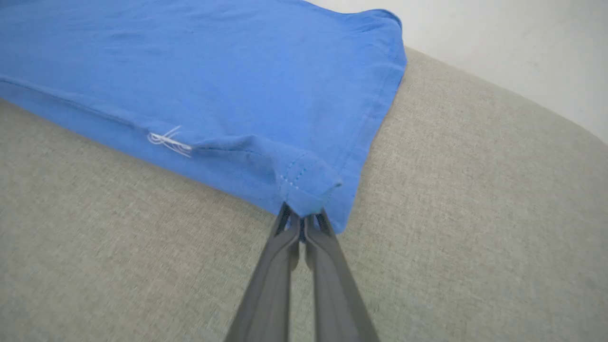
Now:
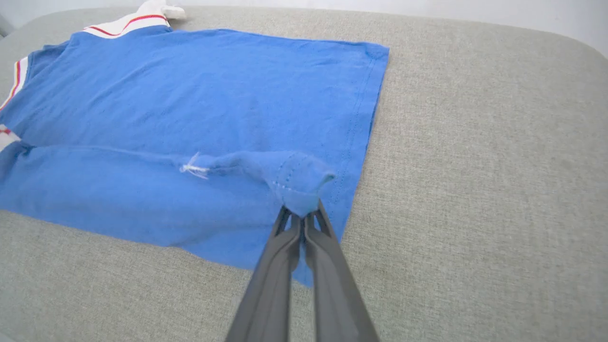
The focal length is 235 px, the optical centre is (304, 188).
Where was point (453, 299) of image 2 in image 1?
out of view
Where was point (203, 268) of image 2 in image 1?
[146, 323]
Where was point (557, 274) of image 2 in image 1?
out of view
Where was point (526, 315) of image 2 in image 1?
out of view
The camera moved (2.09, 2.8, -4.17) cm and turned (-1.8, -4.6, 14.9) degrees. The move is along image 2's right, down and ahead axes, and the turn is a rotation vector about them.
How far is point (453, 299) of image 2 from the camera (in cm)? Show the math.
In image 1: out of view, so can't triangulate
Estimated depth ≈ 15.0 cm
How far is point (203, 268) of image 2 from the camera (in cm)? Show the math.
In image 1: (146, 323)
Lens distortion: small
Corrected for the turn = (146, 323) rotated by (1.8, 4.6, -14.9) degrees = (210, 339)
Disparity in y = 339 - 268 = 71 px
Pixels from centre = 339 - 188 = 151 px
Depth = (focal length · move down - pixels from centre · move ahead) / disparity = (235 · 2.8 - 151 · (-4.17)) / 71 = (658 - (-629.67)) / 71 = 1287.67 / 71 = 18.1 cm
